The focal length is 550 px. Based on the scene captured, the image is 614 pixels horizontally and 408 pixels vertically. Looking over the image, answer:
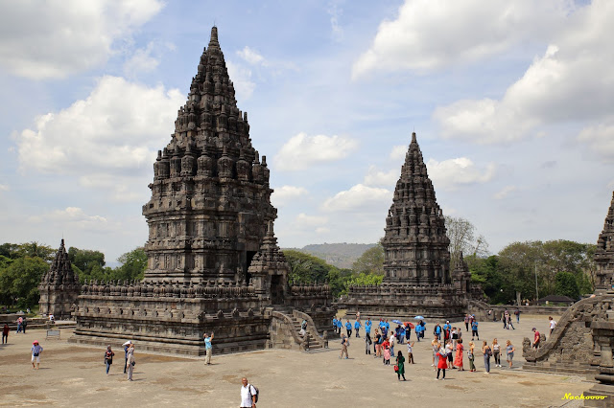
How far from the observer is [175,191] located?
40.4m

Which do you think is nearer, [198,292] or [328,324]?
[198,292]

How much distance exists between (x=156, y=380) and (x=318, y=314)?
17.8 metres

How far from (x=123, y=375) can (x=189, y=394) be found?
506 cm

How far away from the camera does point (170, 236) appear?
130 ft

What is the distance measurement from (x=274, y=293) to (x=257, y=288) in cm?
154

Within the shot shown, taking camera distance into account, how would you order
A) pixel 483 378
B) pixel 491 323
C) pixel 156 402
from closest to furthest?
pixel 156 402
pixel 483 378
pixel 491 323

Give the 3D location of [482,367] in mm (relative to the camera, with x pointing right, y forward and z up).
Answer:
(8558, 26844, -7995)

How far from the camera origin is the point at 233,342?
32.0 m

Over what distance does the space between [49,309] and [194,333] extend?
35505 millimetres

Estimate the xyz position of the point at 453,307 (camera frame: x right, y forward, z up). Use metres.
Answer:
(15.21, 57.09, -10.82)

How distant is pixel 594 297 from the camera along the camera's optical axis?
27.2 meters

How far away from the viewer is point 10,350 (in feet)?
110

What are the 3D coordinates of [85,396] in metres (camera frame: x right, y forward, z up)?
(-8.02, 19.92, -6.98)

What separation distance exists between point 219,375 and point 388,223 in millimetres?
44881

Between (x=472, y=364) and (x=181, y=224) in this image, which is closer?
(x=472, y=364)

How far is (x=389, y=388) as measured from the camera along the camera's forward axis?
21.5m

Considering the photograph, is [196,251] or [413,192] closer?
[196,251]

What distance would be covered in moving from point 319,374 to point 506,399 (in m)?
8.19

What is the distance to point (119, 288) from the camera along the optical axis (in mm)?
36469

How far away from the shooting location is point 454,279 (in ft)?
226

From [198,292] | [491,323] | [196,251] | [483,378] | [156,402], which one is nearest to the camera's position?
[156,402]

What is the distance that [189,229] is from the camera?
1542 inches
